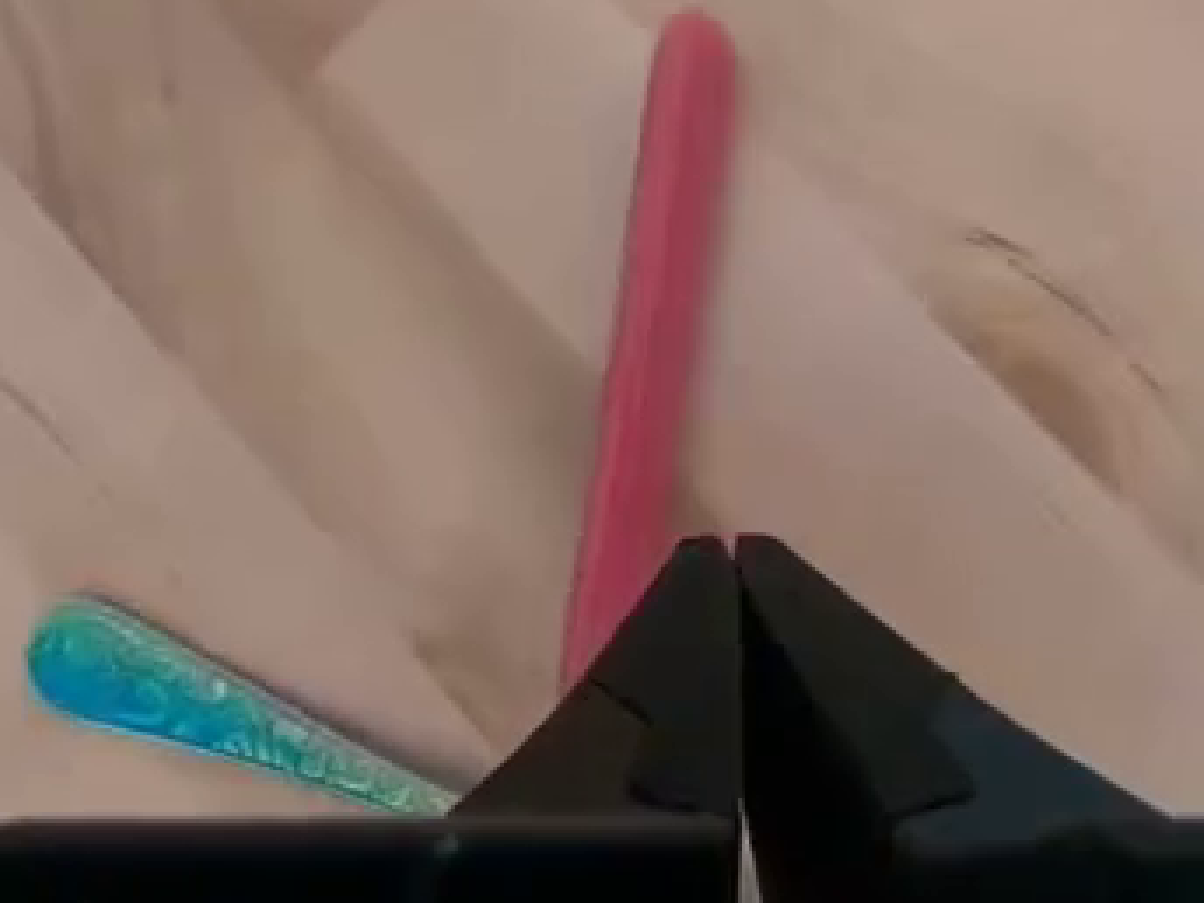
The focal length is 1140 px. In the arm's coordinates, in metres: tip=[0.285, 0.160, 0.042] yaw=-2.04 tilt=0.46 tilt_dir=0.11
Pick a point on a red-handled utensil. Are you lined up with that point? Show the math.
Red-handled utensil: pixel (645, 327)
Going straight down, the gripper lands at: (810, 525)
Offset right in the image: about -0.023 m
Offset up in the image: about 0.029 m
Image right, in the arm's axes = (cos(yaw), sin(yaw)) = (cos(-2.04), sin(-2.04)) = (-0.452, -0.892)
Image up, in the arm's axes = (-sin(yaw), cos(yaw)) = (0.892, -0.452)
Move = offset right * image right + offset up * image up = -0.023 * (-0.452, -0.892) + 0.029 * (0.892, -0.452) = (0.036, 0.007) m
Target = tip + move = (0.285, 0.160) + (0.036, 0.007) = (0.321, 0.167) m
Length of the move = sqrt(0.036^2 + 0.007^2) = 0.037 m
Lined up (within 0.02 m)? 0.037 >= 0.02, so no
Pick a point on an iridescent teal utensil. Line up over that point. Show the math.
Iridescent teal utensil: pixel (229, 712)
Going straight down, the gripper lands at: (810, 525)
Offset right in the image: about -0.092 m
Offset up in the image: about -0.032 m
Image right, in the arm's axes = (cos(yaw), sin(yaw)) = (cos(-2.04), sin(-2.04)) = (-0.452, -0.892)
Image up, in the arm's axes = (-sin(yaw), cos(yaw)) = (0.892, -0.452)
Move = offset right * image right + offset up * image up = -0.092 * (-0.452, -0.892) + (-0.032) * (0.892, -0.452) = (0.013, 0.097) m
Target = tip + move = (0.285, 0.160) + (0.013, 0.097) = (0.298, 0.257) m
Length of the move = sqrt(0.013^2 + 0.097^2) = 0.098 m
Already lined up (within 0.02 m)? 0.098 >= 0.02, so no
